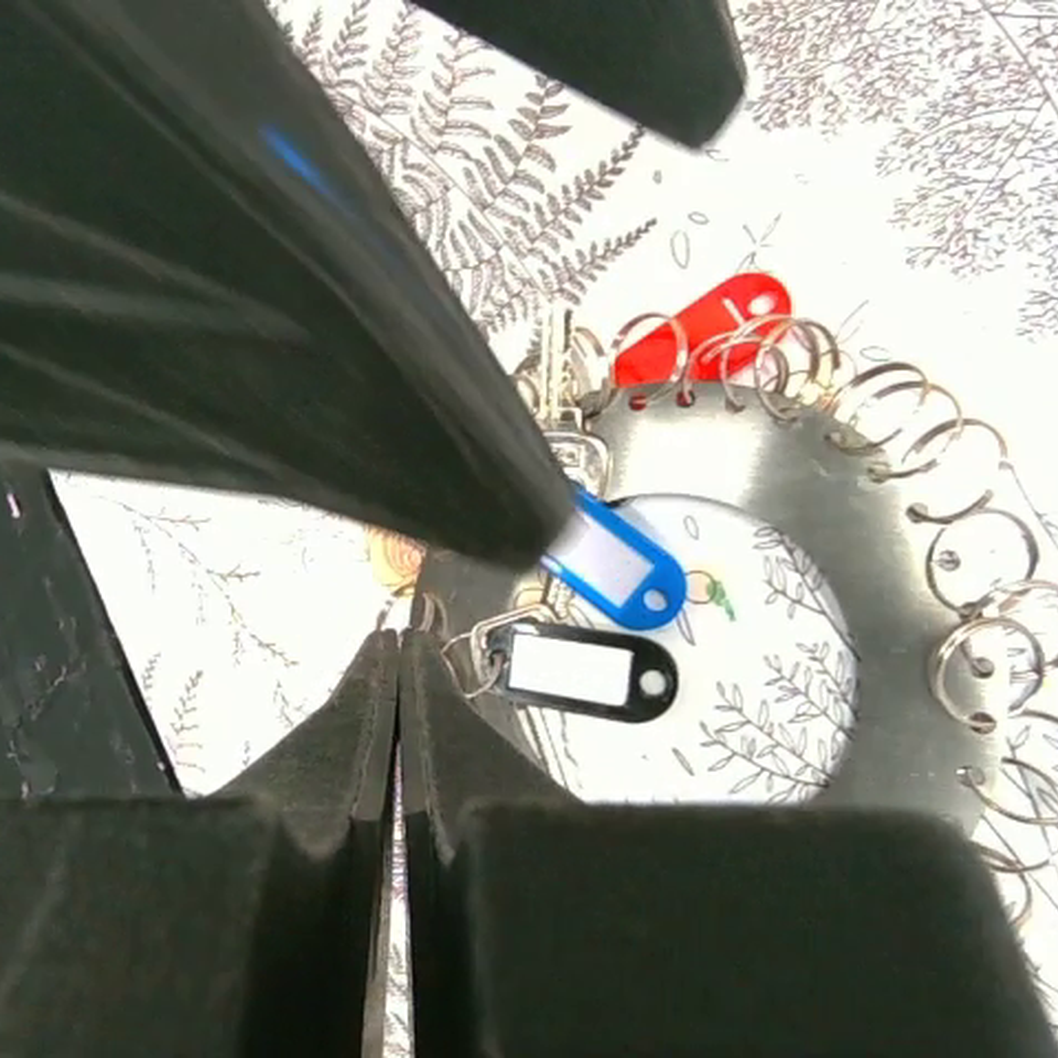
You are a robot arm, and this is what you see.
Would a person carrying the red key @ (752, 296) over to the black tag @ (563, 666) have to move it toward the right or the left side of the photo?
left
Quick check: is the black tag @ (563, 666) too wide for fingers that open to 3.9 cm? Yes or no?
no
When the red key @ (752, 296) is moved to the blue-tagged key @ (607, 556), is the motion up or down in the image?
down
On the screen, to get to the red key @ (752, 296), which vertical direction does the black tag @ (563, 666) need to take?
up
